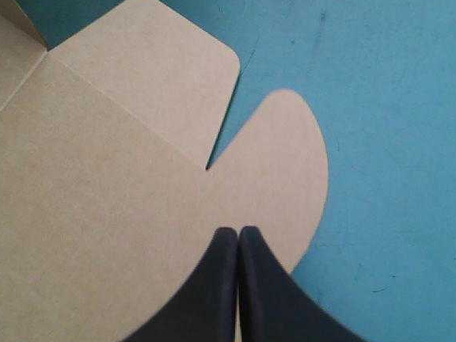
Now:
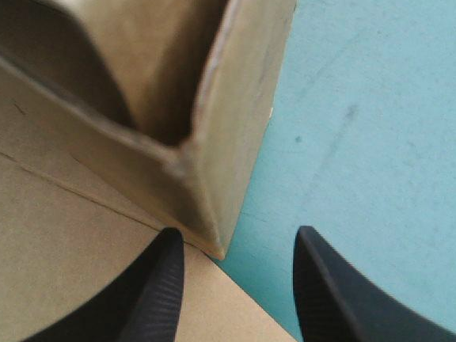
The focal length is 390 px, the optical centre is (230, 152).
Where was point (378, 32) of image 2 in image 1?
out of view
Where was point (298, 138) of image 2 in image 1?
[293, 41]
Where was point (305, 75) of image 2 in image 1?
[287, 1]
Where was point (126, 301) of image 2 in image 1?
on the gripper
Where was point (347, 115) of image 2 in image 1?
[321, 19]
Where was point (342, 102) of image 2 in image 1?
[315, 11]
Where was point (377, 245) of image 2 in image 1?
[359, 93]
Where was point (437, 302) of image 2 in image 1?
[404, 116]
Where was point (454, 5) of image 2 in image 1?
out of view
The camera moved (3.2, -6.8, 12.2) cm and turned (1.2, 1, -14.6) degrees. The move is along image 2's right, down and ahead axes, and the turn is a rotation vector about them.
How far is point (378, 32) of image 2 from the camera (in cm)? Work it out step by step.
Same point in image 1: out of view, so can't triangulate
Depth by eye ~ 25.6 cm
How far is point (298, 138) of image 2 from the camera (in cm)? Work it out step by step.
Same point in image 1: (293, 41)
Lens distortion: small
Corrected for the turn = (293, 41) rotated by (-1.2, -1, 14.6) degrees = (310, 68)
Disparity in y = 68 - 138 = -70 px
Pixels from centre = 68 - 152 = -84 px
Depth = (focal length * move down - pixels from centre * move ahead) / disparity = (390 * (-6.8) - (-84) * 12.2) / (-70) = (-2652 - (-1024.8)) / (-70) = -1627.2 / (-70) = 23.2 cm
